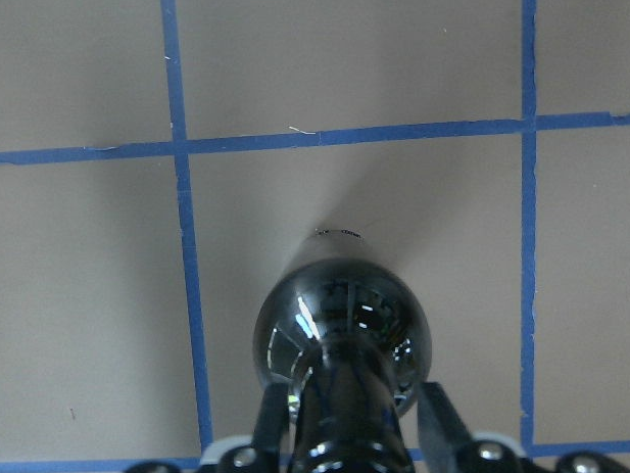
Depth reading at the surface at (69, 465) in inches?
14.6
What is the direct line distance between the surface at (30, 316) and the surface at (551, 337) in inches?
15.2
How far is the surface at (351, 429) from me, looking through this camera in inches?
4.6
